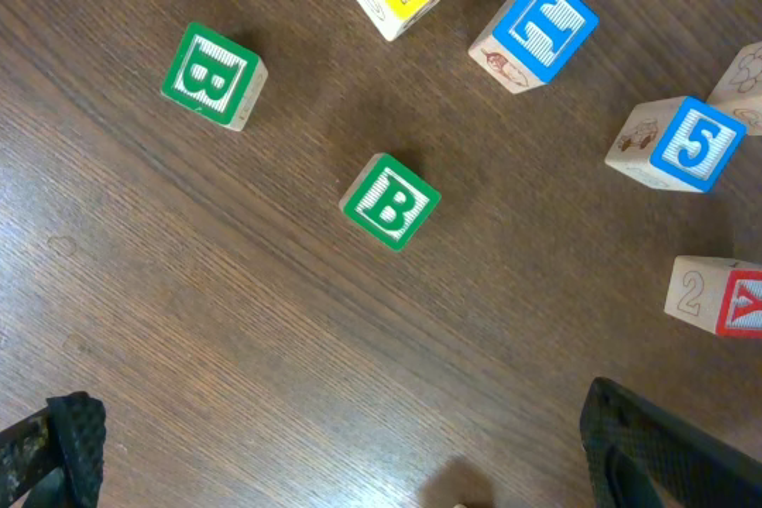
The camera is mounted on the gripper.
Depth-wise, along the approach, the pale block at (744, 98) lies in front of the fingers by 131 mm.
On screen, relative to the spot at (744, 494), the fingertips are higher.
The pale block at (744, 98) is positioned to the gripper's right.
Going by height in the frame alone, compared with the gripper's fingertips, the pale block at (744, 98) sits higher.
